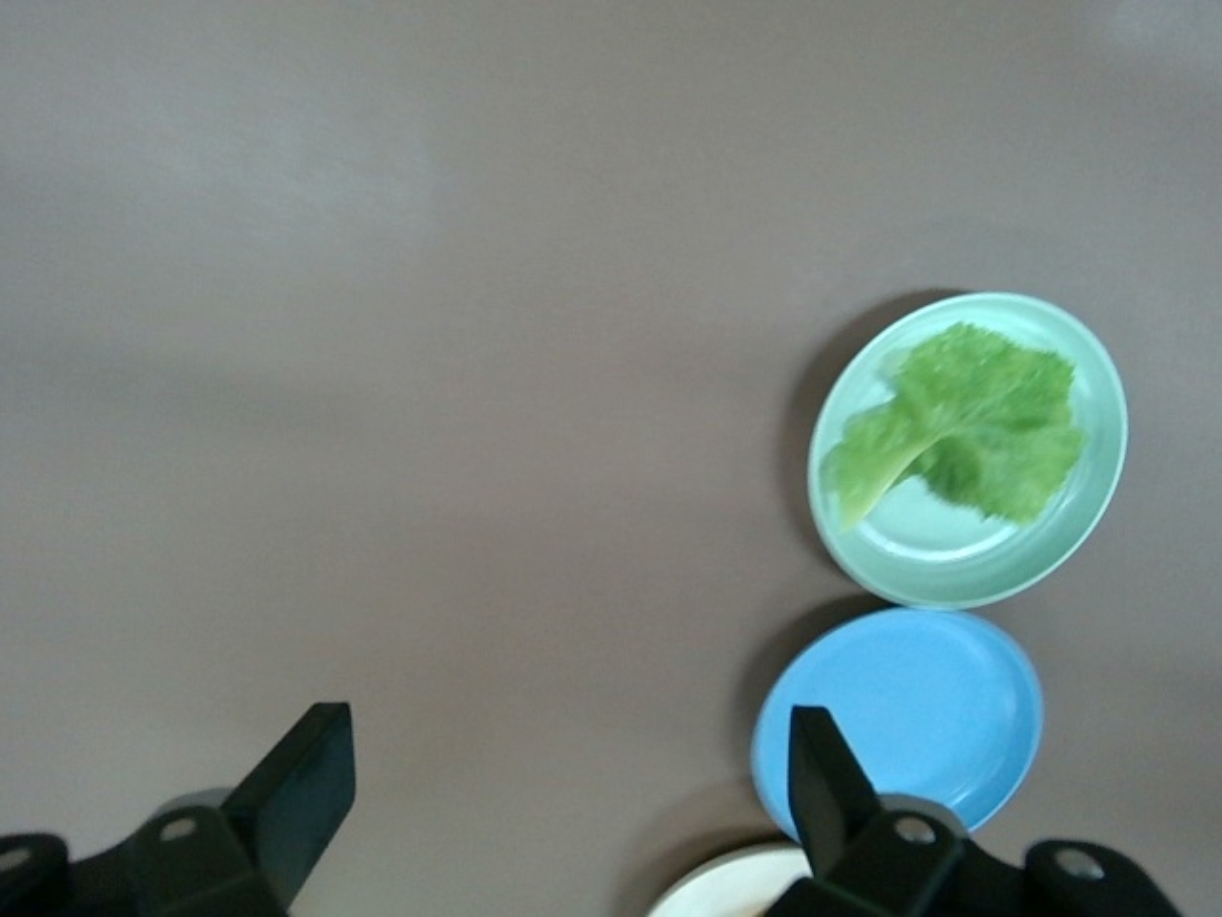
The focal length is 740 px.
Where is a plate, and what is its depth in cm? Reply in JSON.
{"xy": [923, 549], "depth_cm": 48.3}
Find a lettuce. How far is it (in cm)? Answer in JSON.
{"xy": [978, 419], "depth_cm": 45.1}
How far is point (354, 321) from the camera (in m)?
0.434
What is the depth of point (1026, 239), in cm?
44.4
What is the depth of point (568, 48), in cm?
40.3
